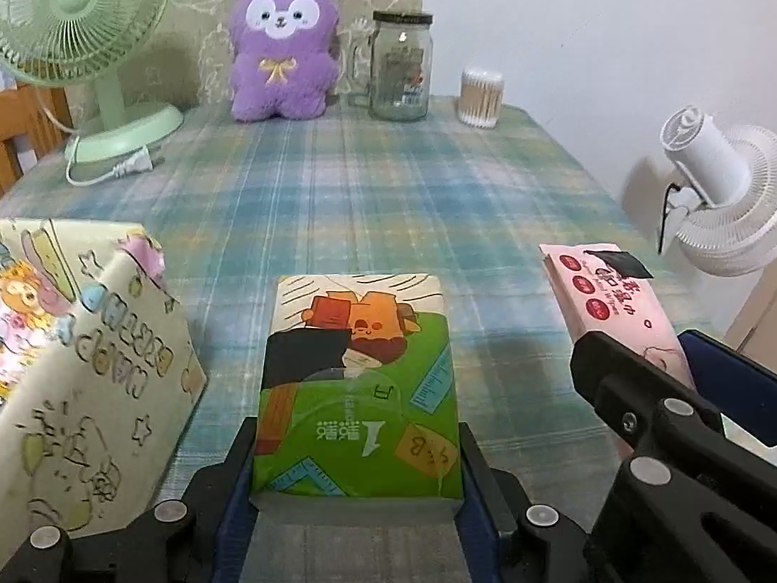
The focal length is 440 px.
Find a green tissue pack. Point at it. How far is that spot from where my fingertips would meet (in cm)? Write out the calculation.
Where the fingertips would meet: at (351, 431), depth ≈ 13.1 cm
Green tissue pack: at (359, 389), depth ≈ 10.7 cm
Forward = object depth − fingertip depth = 10.7 − 13.1 = -2.4 cm
Right of the fingertips ≈ 0.2 cm
Down from the fingertips ≈ -1.7 cm
Straight-line distance = √(forward² + right² + down²) = √((-2.4)² + 0.2² + (-1.7)²) = 2.9 cm
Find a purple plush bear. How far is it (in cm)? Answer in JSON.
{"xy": [284, 45], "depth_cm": 43.9}
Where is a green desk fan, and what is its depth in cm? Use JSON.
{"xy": [79, 13], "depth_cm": 29.0}
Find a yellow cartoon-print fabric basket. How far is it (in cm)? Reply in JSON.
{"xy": [107, 389], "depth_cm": 13.1}
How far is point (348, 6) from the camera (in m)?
0.487
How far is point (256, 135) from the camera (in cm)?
46.3
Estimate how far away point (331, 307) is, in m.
0.125
